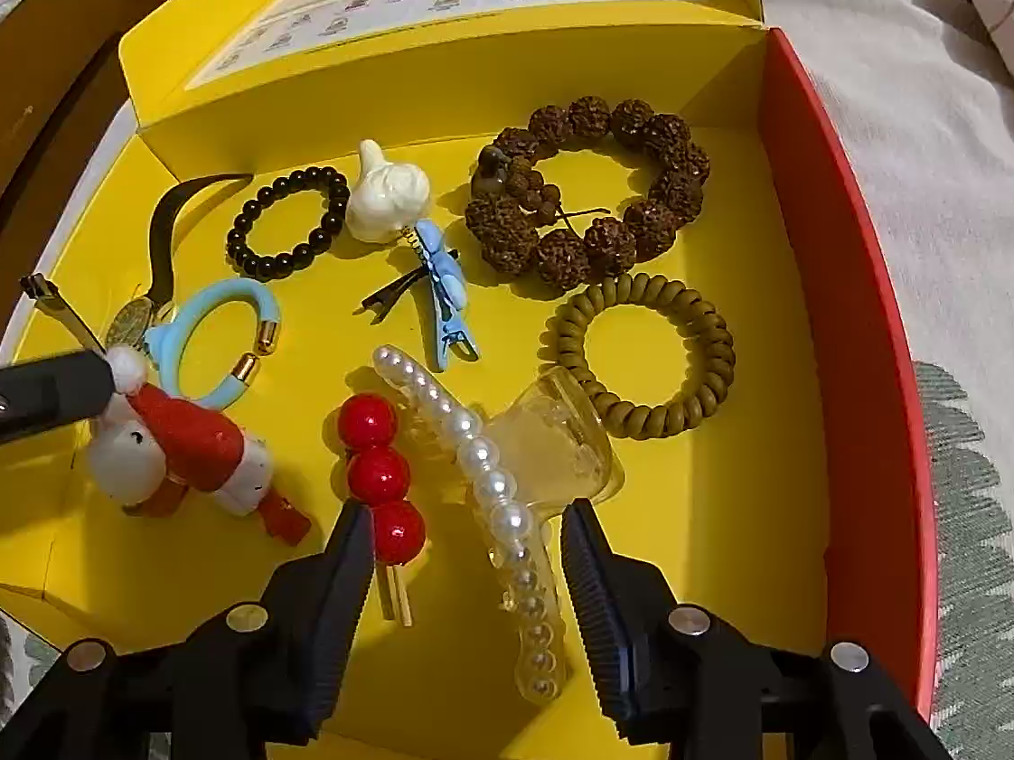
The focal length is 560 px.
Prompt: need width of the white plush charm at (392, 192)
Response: 29 mm.

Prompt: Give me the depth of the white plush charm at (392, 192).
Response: 196 mm.

